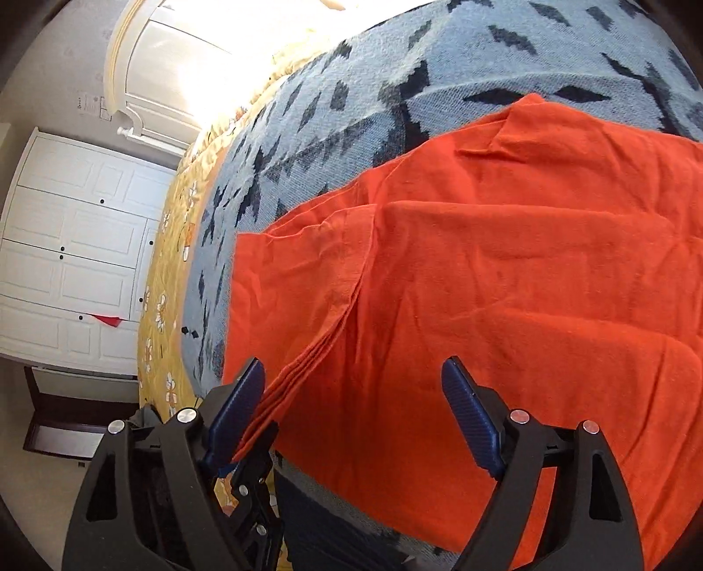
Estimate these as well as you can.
(1) Determine whether the spot at (484, 327) is positioned farther from the camera than the spot at (527, 419). Answer in JSON.
Solution: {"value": true}
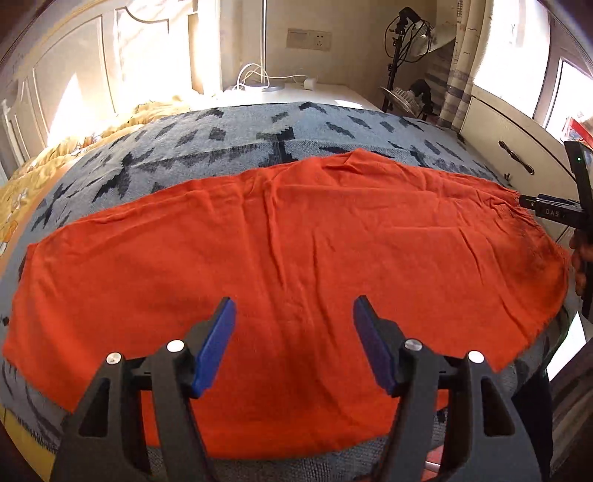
(2) Determine whether the orange pants located at (296, 259) is positioned farther from the camera than the spot at (249, 304). Answer in JSON.
Solution: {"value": true}
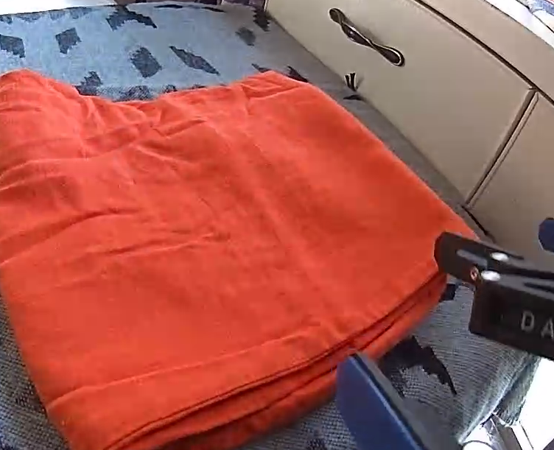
(3) Determine whether the spot at (185, 410) is positioned farther from the camera than the spot at (293, 244). Answer in JSON.
Solution: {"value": false}
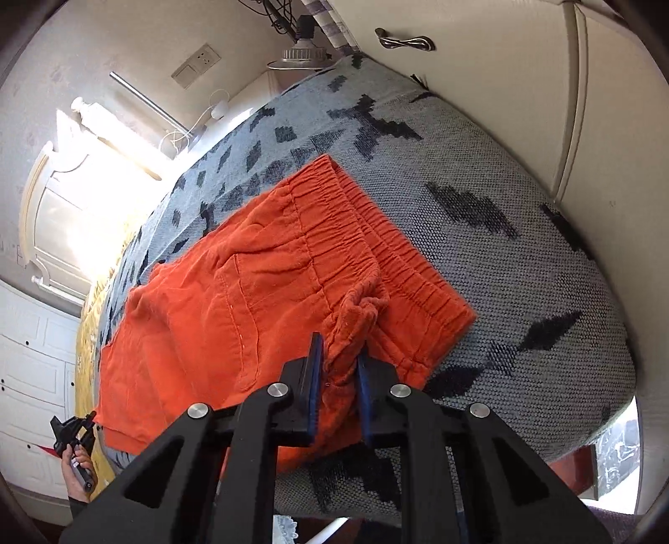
(4) Determine whether the spot at (390, 186) is positioned farther from the camera than the grey blanket located at (480, 176). Answer in JSON.
Solution: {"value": true}
